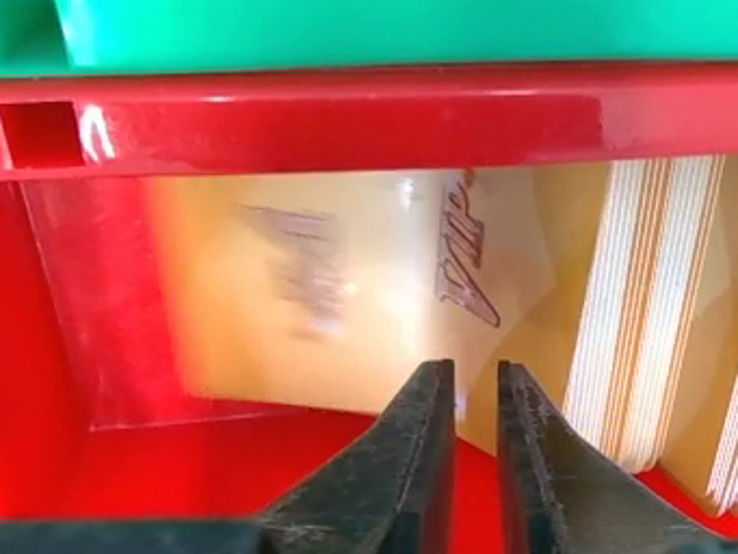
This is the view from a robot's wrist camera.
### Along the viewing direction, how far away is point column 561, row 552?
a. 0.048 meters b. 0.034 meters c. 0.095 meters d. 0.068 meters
d.

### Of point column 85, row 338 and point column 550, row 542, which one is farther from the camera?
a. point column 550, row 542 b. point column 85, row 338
b.

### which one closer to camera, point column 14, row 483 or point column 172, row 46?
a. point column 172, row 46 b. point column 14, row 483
a.

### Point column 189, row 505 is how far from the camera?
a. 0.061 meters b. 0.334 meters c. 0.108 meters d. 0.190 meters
d.

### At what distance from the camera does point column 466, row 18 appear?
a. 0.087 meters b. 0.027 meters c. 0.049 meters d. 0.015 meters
a.

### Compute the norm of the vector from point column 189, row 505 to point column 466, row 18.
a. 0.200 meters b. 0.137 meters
b.

